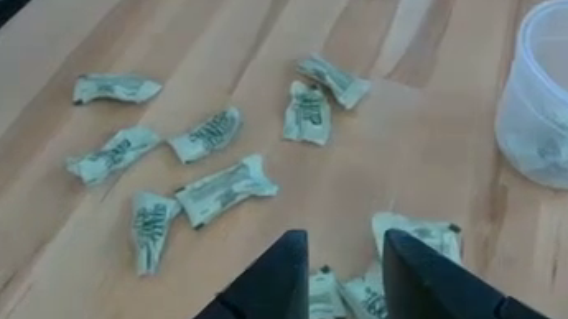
**Question:** how far between the spot at pixel [534, 194] and the spot at pixel [316, 10]
I need it in inches. Tell me briefly.
**Answer:** 8.8 inches or so.

**Question:** What distance separates the spot at pixel [534, 194] from the camera (inches)? Tell me briefly.
**Answer:** It's about 13.4 inches away.

**Question:** What's the camera depth reading for the spot at pixel [379, 273] (inches)? Tell me briefly.
**Answer:** Its depth is about 11.7 inches.

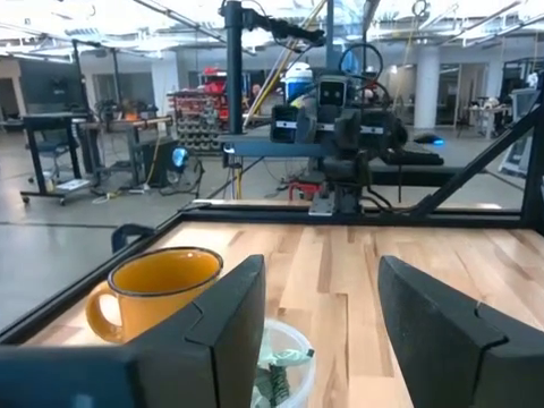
**Question:** how far between the spot at pixel [459, 120] and the spot at pixel [143, 202]
I need it in inches. Tell me briefly.
**Answer:** 114.9 inches or so.

**Question:** What distance separates the spot at pixel [104, 42] from the camera (inches)? Tell me briefly.
**Answer:** It's about 146.6 inches away.

**Question:** What's the camera depth reading for the spot at pixel [181, 188] (inches)? Tell me briefly.
**Answer:** Its depth is about 136.0 inches.

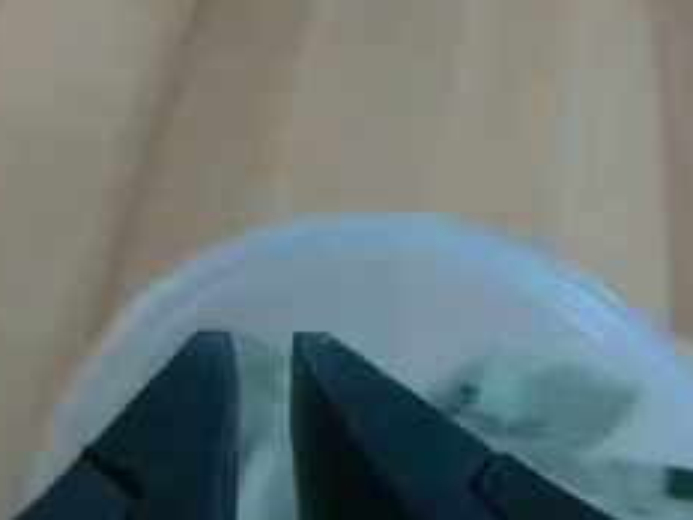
**Question:** how far between the spot at pixel [58, 306] and the spot at pixel [141, 97]
I need it in inches. Tell me briefly.
**Answer:** 2.6 inches or so.

**Question:** What distance separates the spot at pixel [380, 425] from the camera (inches)? Tell me briefly.
**Answer:** It's about 3.2 inches away.

**Question:** What's the camera depth reading for the spot at pixel [141, 97] (inches)? Tell me briefly.
**Answer:** Its depth is about 10.1 inches.

